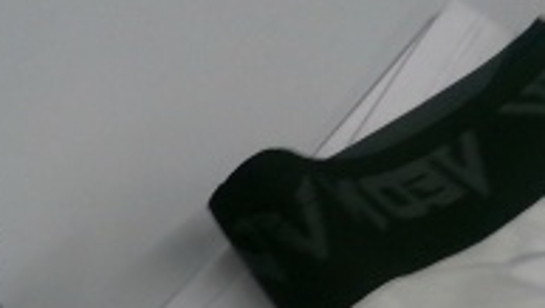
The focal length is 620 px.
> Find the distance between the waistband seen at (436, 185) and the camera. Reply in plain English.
The depth is 16.0 centimetres.
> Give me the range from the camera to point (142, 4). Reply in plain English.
22.2 centimetres, roughly.
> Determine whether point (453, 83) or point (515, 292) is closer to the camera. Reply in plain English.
Point (515, 292) sits closer.
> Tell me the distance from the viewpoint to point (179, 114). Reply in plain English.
I'd say 18.5 centimetres.
